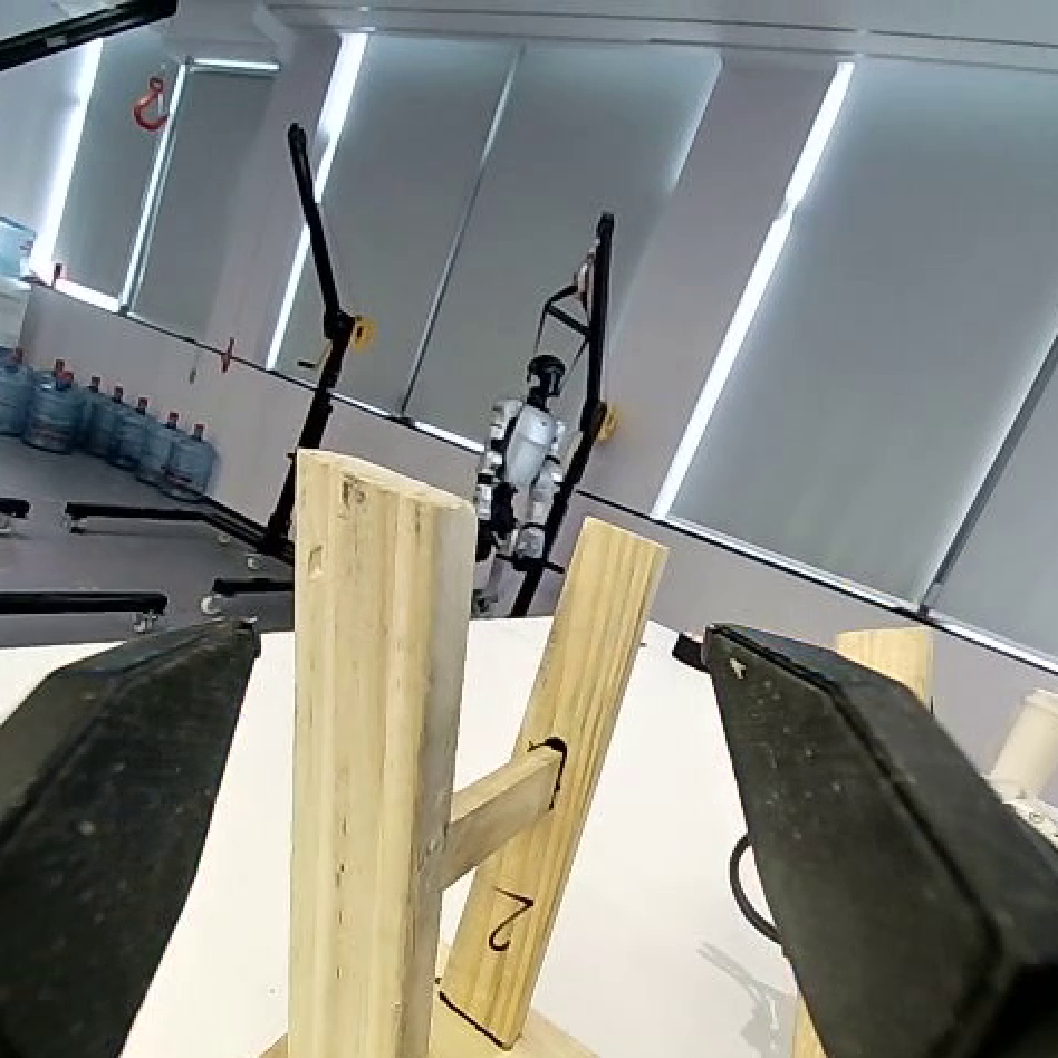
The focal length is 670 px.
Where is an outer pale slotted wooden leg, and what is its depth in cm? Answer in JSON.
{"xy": [510, 914], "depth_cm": 27.9}
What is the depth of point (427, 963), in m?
0.163
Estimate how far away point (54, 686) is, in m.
0.068
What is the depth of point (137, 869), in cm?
6.8
